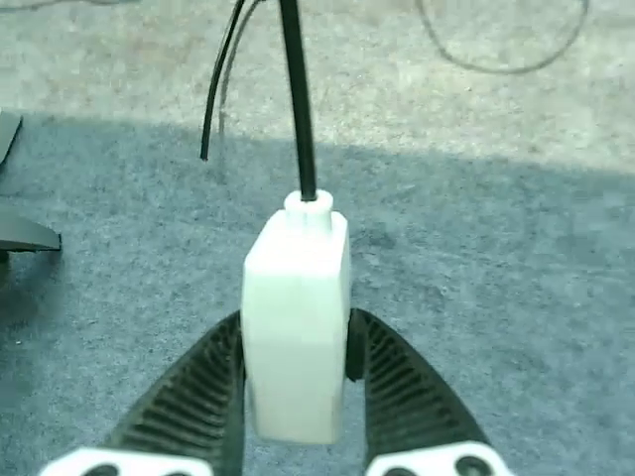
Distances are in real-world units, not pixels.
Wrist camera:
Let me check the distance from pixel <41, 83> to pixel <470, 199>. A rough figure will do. 12 inches
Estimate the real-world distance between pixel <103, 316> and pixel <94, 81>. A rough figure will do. 6 inches
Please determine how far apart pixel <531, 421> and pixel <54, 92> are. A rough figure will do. 15 inches
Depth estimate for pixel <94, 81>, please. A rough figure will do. 12 inches
